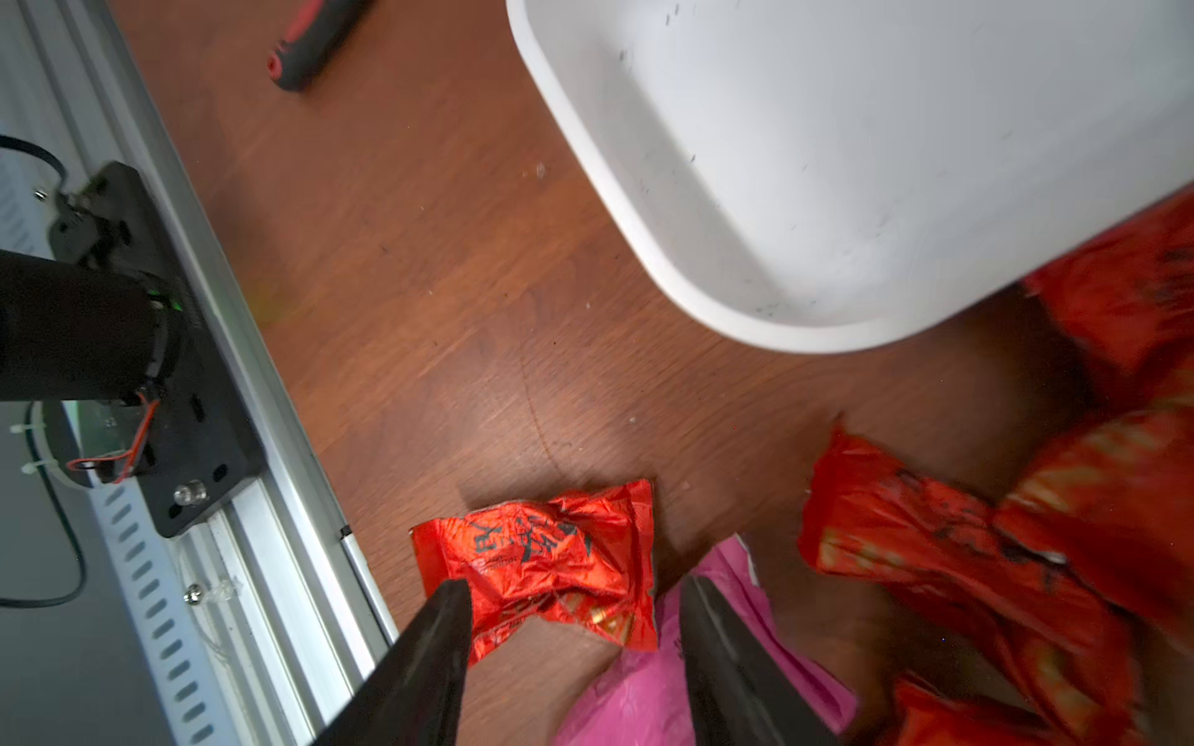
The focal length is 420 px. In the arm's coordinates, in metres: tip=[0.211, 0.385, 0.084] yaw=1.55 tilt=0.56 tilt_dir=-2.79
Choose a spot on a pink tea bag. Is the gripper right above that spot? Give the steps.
Pink tea bag: at (645, 697)
Where the gripper would land: (617, 523)
Offset right in the image ≈ 0.011 m
Offset up in the image ≈ -0.048 m
Image right, in the arm's axes = (cos(yaw), sin(yaw)) = (cos(1.55), sin(1.55)) = (0.021, 1.000)
Image up, in the arm's axes = (-sin(yaw), cos(yaw)) = (-1.000, 0.021)
Move = offset right × image right + offset up × image up = 0.011 × (0.021, 1.000) + (-0.048) × (-1.000, 0.021) = (0.048, 0.010) m
Target = tip + move = (0.211, 0.385) + (0.048, 0.010) = (0.259, 0.395) m
Distance to move = √(0.048² + 0.010²) = 0.049 m
Lined up (within 0.02 m)? 0.049 ≥ 0.02, so no
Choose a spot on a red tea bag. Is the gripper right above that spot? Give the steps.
Red tea bag: at (548, 554)
Where the gripper would land: (617, 523)
Offset right in the image ≈ -0.025 m
Offset up in the image ≈ -0.011 m
Image right, in the arm's axes = (cos(yaw), sin(yaw)) = (cos(1.55), sin(1.55)) = (0.021, 1.000)
Image up, in the arm's axes = (-sin(yaw), cos(yaw)) = (-1.000, 0.021)
Move = offset right × image right + offset up × image up = -0.025 × (0.021, 1.000) + (-0.011) × (-1.000, 0.021) = (0.010, -0.025) m
Target = tip + move = (0.211, 0.385) + (0.010, -0.025) = (0.221, 0.360) m
Distance to move = √(0.010² + (-0.025)²) = 0.027 m
Lined up (within 0.02 m)? 0.027 ≥ 0.02, so no
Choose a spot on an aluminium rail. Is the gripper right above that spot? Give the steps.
Aluminium rail: at (272, 452)
Where the gripper would land: (617, 523)
Offset right in the image ≈ -0.178 m
Offset up in the image ≈ 0.014 m
Image right, in the arm's axes = (cos(yaw), sin(yaw)) = (cos(1.55), sin(1.55)) = (0.021, 1.000)
Image up, in the arm's axes = (-sin(yaw), cos(yaw)) = (-1.000, 0.021)
Move = offset right × image right + offset up × image up = -0.178 × (0.021, 1.000) + 0.014 × (-1.000, 0.021) = (-0.018, -0.178) m
Target = tip + move = (0.211, 0.385) + (-0.018, -0.178) = (0.193, 0.207) m
Distance to move = √((-0.018)² + (-0.178)²) = 0.179 m
Lined up (within 0.02 m)? 0.179 ≥ 0.02, so no
